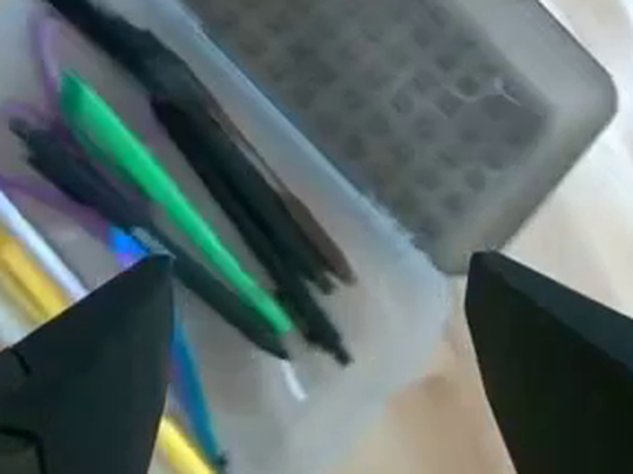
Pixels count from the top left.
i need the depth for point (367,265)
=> 12.9 in.
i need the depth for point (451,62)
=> 14.0 in.
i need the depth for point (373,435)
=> 12.5 in.
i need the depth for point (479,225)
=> 13.6 in.
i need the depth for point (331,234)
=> 12.7 in.
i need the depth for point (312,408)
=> 12.2 in.
